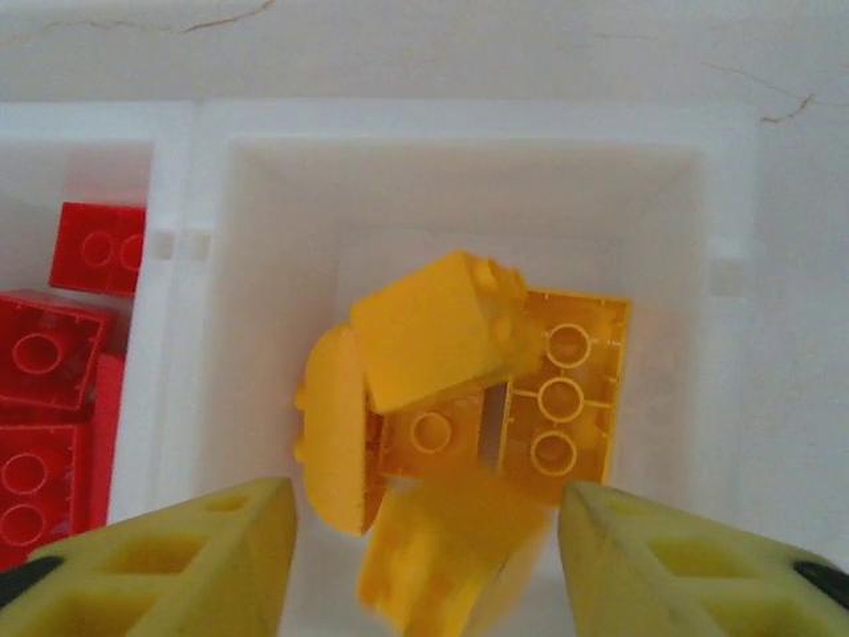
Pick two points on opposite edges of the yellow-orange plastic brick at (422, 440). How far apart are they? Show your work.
Real size ≈ 3.1 cm
Edge pixels: (380, 451), (479, 426)
Apparent size = sqrt((479 - 380)^2 + (451 - 426)^2) = 102 px
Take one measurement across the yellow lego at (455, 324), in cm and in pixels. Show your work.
Real size ≈ 4.5 cm
Edge pixels: (363, 357), (523, 301)
Apparent size = sqrt((523 - 363)^2 + (357 - 301)^2) = 170 px
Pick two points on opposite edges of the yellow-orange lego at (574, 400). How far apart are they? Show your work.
Real size ≈ 3.1 cm
Edge pixels: (508, 392), (615, 406)
Apparent size = sqrt((615 - 508)^2 + (406 - 392)^2) = 108 px
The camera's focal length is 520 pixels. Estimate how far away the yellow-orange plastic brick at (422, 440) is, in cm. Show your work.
Depth = focal length * real size / apparent size = 520 * 3.1 / 102 = 15.8 cm
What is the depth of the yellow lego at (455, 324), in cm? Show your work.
Depth = focal length * real size / apparent size = 520 * 4.5 / 170 = 13.8 cm
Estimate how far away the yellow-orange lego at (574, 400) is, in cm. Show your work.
Depth = focal length * real size / apparent size = 520 * 3.1 / 108 = 14.9 cm
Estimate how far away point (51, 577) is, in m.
0.060
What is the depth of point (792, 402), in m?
0.163
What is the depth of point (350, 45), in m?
0.198
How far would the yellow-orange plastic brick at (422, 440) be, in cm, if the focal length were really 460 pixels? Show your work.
Depth = focal length * real size / apparent size = 460 * 3.1 / 102 = 14.0 cm
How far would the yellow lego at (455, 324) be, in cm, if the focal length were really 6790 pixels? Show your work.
Depth = focal length * real size / apparent size = 6790 * 4.5 / 170 = 179.7 cm
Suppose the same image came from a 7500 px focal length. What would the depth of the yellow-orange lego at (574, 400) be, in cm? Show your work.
Depth = focal length * real size / apparent size = 7500 * 3.1 / 108 = 215.3 cm
